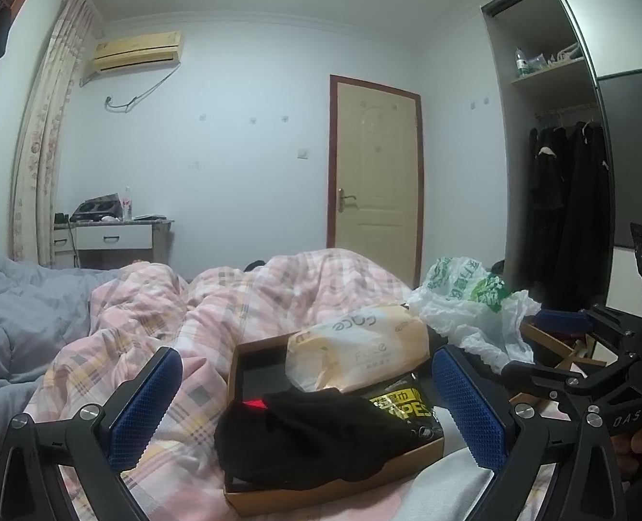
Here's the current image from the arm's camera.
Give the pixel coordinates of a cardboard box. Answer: (331, 487)
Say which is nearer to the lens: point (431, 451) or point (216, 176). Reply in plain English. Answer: Point (431, 451).
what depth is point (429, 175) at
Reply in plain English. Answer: I'd estimate 2.51m.
